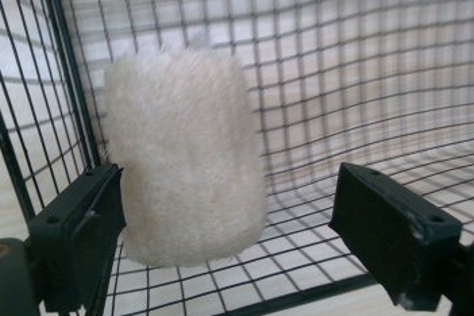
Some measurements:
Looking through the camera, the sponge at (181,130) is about 10.0cm away.
